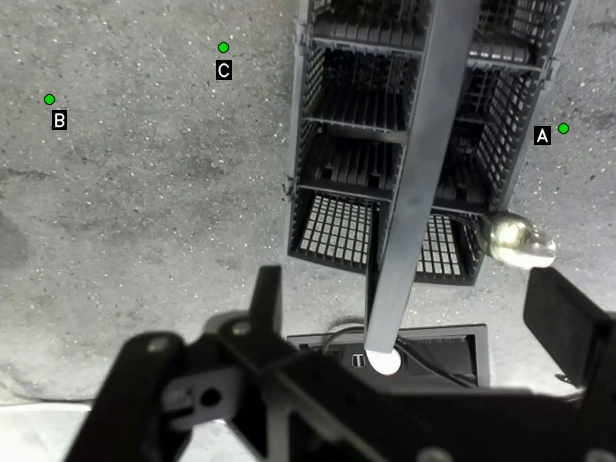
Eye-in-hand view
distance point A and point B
47.4 centimeters.

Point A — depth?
39.9 centimeters.

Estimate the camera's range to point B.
46.1 centimeters.

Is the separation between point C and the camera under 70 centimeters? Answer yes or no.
Yes.

